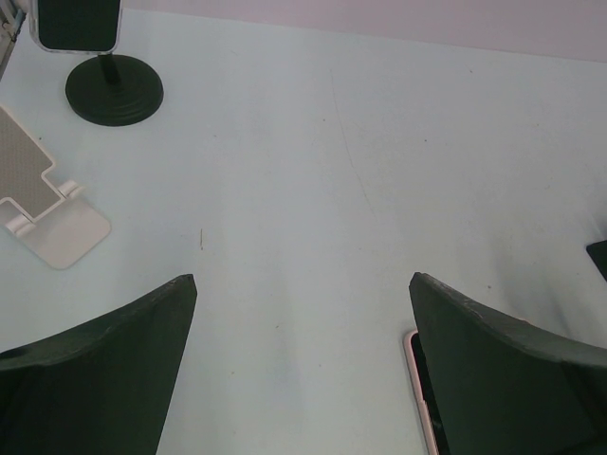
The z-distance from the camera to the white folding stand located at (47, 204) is 33.9 cm.
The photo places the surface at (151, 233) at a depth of 39.6 cm.
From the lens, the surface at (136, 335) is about 9.9 cm away.
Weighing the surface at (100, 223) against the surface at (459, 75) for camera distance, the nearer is the surface at (100, 223).
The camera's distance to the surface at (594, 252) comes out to 49.1 cm.
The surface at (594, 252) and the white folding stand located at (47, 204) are 64.4 cm apart.
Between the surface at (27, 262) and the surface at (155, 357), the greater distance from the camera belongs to the surface at (27, 262).
